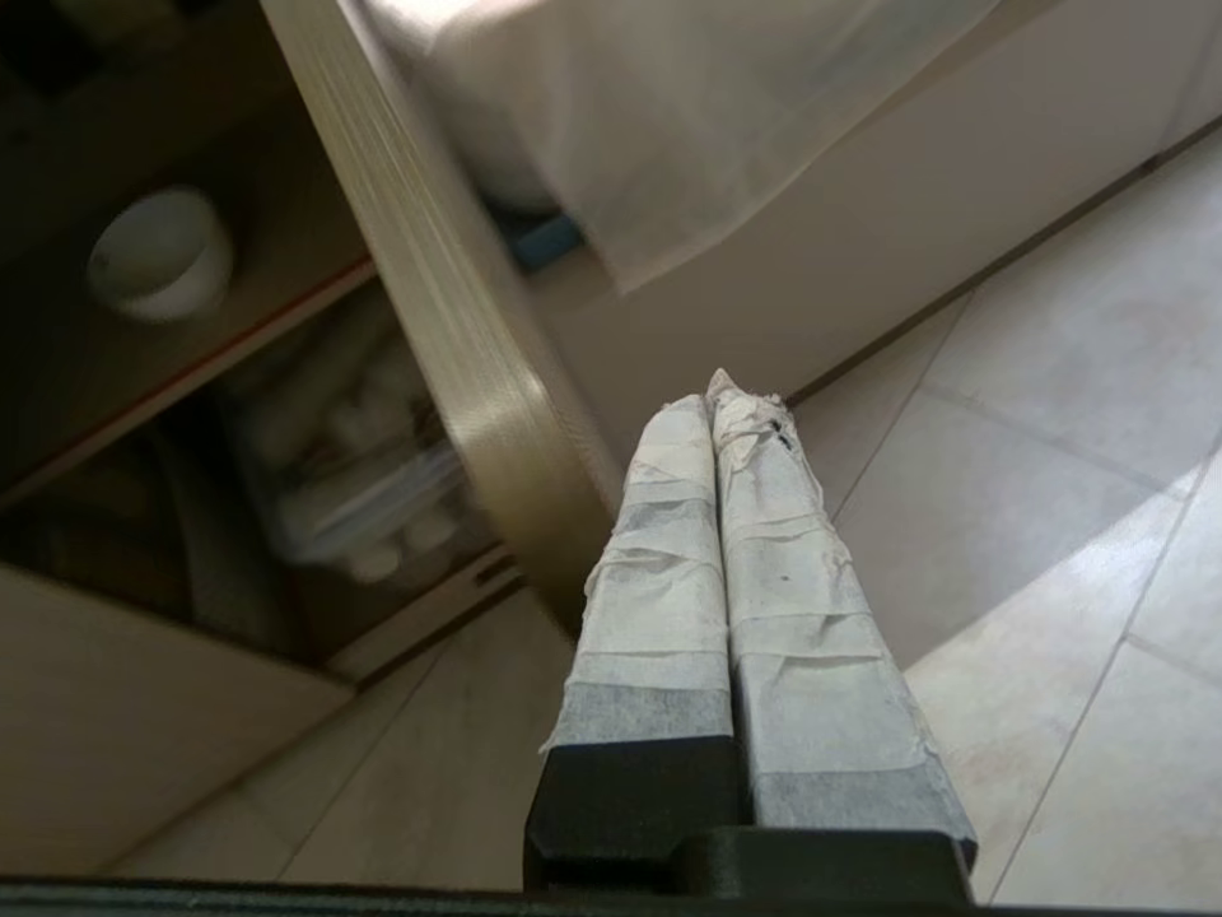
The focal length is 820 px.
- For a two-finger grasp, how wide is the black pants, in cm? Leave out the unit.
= black pants not found
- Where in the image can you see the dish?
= (161, 255)
